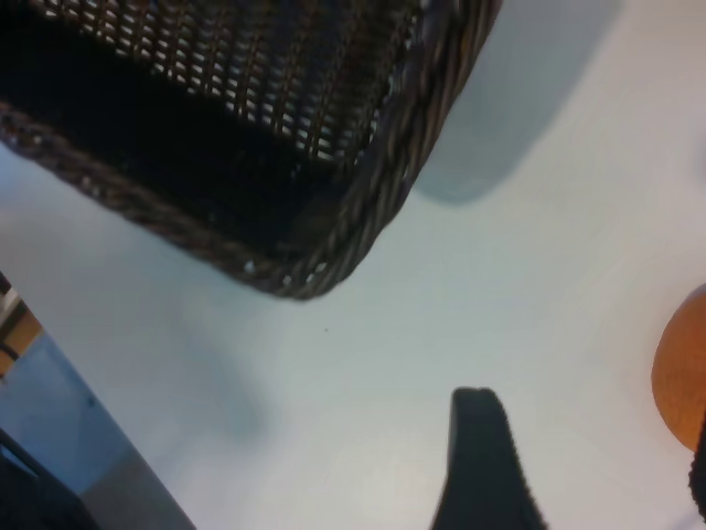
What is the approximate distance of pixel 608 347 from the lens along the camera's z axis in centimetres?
26.6

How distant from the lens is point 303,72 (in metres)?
0.272

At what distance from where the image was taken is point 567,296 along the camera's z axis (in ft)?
0.869

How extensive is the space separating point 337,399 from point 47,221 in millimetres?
201

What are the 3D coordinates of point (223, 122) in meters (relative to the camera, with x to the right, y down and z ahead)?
(-0.067, -0.065, 0.285)

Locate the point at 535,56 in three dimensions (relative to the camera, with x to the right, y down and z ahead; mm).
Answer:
(82, -89, 261)

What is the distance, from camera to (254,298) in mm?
300

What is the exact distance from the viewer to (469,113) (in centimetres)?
26.7

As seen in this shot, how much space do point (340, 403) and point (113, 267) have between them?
15.0cm

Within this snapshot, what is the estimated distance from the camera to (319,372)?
0.964 ft

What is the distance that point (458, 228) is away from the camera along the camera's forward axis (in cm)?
27.3

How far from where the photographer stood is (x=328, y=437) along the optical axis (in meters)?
0.292

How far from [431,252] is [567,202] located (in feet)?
0.217

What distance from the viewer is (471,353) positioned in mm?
275

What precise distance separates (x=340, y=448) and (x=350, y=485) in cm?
1.9

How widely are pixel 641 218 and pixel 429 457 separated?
0.152 m

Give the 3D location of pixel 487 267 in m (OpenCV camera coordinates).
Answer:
(0.062, 0.007, 0.271)

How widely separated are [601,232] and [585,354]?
58mm
